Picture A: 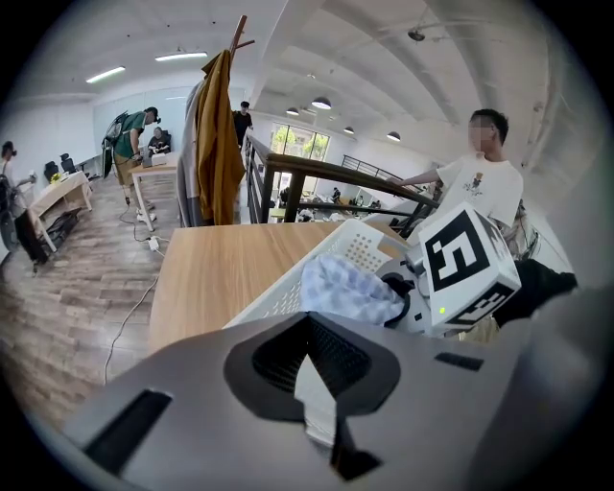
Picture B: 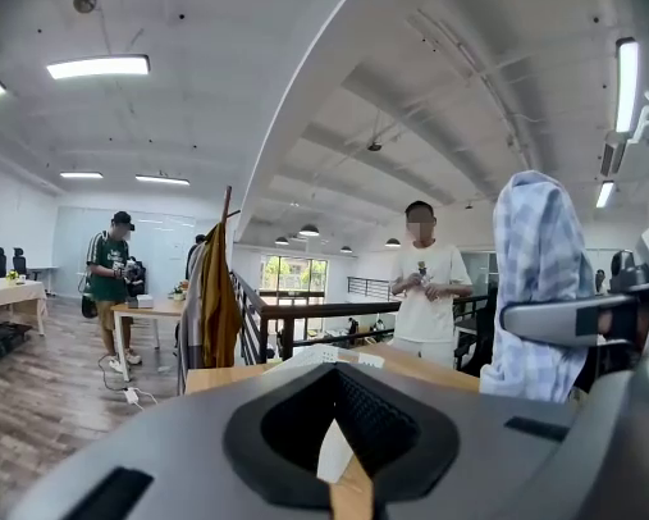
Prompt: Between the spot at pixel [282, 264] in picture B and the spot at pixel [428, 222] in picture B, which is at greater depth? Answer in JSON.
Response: {"value": "spot at pixel [282, 264] in picture B"}

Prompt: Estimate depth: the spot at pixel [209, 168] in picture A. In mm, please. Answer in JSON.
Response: {"value_mm": 503}

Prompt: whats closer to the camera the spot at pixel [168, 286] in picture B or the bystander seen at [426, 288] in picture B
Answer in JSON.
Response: {"value": "bystander seen at [426, 288] in picture B"}

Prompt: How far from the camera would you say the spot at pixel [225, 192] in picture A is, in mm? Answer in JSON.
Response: {"value_mm": 593}

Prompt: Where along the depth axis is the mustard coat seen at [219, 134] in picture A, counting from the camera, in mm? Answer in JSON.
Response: {"value_mm": 432}

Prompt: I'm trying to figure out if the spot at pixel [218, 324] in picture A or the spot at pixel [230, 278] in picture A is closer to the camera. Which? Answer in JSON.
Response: {"value": "spot at pixel [218, 324] in picture A"}

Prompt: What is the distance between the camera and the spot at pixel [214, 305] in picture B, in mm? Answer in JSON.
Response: {"value_mm": 878}

